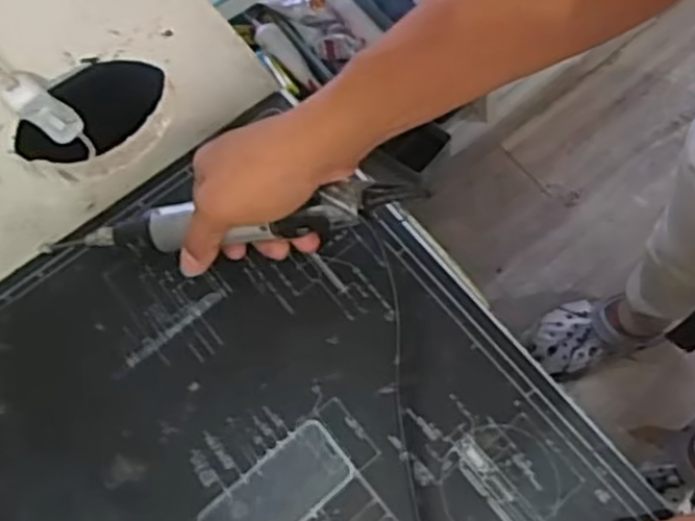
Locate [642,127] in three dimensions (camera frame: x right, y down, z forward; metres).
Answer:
(0.572, -0.256, 1.348)

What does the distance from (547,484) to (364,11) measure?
801 millimetres

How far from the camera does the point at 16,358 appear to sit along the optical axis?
1.742 feet

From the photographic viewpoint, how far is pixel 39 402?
0.520 meters

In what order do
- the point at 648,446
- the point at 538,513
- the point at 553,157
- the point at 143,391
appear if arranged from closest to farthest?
the point at 538,513 → the point at 143,391 → the point at 648,446 → the point at 553,157

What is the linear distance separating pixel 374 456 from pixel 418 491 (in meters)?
0.034

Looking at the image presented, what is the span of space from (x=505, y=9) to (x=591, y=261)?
1002 mm

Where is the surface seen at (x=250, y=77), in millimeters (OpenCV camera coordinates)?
(-67, -133, 543)

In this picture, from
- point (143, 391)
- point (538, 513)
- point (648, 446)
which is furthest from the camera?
point (648, 446)

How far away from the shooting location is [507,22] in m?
0.367

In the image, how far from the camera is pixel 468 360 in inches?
19.18

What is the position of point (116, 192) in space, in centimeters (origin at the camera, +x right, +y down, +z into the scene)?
(-15.8, -5.0, 55.5)

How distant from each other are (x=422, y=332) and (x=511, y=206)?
2.879 ft

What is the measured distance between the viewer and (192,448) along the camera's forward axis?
49.7cm

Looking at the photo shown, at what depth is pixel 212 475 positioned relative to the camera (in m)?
0.488

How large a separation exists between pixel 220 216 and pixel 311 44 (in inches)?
27.28

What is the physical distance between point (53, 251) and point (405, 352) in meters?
0.255

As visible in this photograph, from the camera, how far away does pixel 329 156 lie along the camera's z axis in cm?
43.8

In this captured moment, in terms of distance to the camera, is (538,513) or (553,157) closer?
(538,513)

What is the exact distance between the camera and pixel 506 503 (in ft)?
1.488

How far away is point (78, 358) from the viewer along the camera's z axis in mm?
526

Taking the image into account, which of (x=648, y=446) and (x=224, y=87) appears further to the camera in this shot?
(x=648, y=446)
